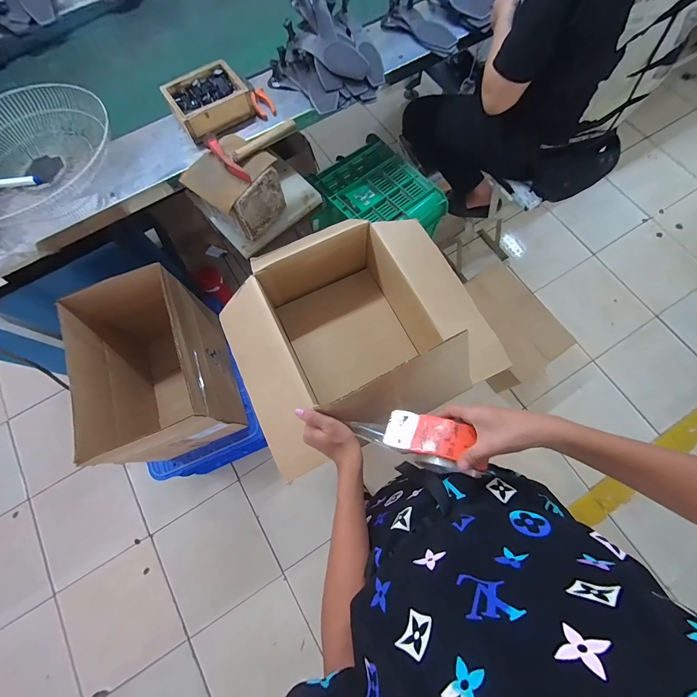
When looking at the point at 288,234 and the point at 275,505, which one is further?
the point at 275,505

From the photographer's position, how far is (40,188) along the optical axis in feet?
2.524

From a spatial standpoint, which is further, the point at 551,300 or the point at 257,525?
the point at 551,300

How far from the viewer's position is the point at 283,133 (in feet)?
2.539

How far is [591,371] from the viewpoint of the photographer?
1.378 m

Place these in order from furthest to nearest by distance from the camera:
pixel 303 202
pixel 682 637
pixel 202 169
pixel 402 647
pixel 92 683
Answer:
pixel 92 683, pixel 303 202, pixel 202 169, pixel 402 647, pixel 682 637

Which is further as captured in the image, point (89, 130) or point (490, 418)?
point (89, 130)

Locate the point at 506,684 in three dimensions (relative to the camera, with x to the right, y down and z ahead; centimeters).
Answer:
(9.2, 19.6, 18.4)

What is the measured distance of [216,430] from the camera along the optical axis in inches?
35.28

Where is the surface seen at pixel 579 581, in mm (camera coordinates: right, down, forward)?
(185, 186, 252)

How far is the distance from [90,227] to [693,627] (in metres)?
1.330

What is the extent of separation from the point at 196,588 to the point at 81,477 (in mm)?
621

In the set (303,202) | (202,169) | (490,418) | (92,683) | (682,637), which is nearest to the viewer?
(682,637)

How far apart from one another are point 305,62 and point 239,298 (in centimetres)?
69.7

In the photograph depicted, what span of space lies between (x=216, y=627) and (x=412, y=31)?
6.799ft

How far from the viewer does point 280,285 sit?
83.1cm

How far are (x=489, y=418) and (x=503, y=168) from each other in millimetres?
880

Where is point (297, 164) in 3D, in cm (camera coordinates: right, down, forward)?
(-23.8, -85.1, 145.7)

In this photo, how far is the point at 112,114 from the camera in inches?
42.75

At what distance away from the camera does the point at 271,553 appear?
1.227 metres

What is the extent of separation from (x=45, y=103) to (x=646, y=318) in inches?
91.73

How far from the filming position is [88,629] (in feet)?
3.870

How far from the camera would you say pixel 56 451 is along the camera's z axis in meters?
1.399
